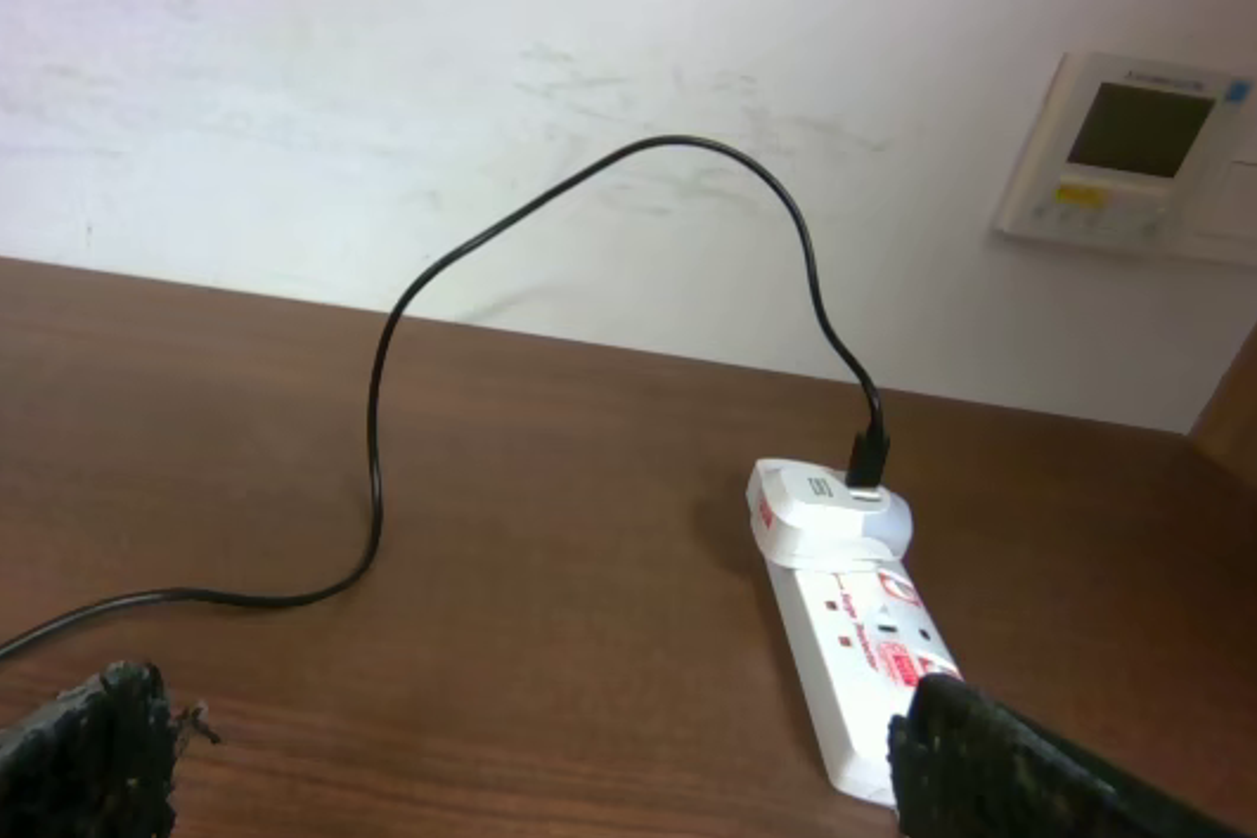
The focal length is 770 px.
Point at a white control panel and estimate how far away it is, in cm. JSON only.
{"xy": [1130, 147], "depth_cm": 52.7}
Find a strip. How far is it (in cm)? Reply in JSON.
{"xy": [869, 652], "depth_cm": 31.9}
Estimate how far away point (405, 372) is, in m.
0.54
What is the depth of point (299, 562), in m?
0.36
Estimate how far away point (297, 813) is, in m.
0.25
